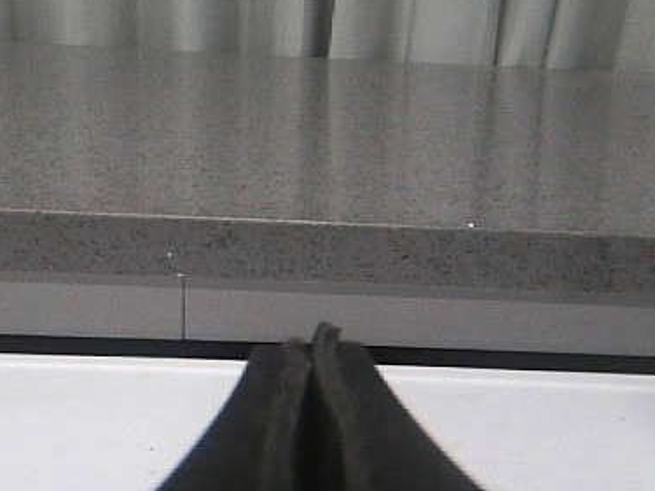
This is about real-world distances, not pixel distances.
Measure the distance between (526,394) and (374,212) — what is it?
0.472 feet

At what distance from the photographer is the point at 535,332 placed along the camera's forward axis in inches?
21.75

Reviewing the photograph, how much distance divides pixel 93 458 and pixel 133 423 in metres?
0.04

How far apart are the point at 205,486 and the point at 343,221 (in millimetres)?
437

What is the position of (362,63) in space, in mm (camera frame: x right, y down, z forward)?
(44, -226, 1058)

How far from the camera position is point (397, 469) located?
0.09 m

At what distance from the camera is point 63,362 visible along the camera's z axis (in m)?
0.54

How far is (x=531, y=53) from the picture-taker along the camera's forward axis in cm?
110.6

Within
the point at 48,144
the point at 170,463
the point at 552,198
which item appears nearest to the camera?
the point at 170,463

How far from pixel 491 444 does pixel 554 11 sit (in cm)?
76.6

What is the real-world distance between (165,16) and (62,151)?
51.5 cm

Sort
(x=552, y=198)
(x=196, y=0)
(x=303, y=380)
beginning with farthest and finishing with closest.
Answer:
1. (x=196, y=0)
2. (x=552, y=198)
3. (x=303, y=380)

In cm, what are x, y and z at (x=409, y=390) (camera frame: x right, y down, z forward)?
(5.0, 8.8, 52.8)

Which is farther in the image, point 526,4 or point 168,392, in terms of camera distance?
point 526,4

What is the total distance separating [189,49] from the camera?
109.1cm

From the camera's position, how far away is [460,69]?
41.73 inches

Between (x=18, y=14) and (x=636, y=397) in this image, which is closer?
(x=636, y=397)

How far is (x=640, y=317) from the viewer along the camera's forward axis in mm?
549

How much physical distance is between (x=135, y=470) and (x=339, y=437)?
1.223ft

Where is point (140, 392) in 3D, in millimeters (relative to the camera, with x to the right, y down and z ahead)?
(-111, 86, 509)

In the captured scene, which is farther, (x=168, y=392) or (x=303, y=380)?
(x=168, y=392)

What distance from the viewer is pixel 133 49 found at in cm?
108.2

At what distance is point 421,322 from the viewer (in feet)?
1.81
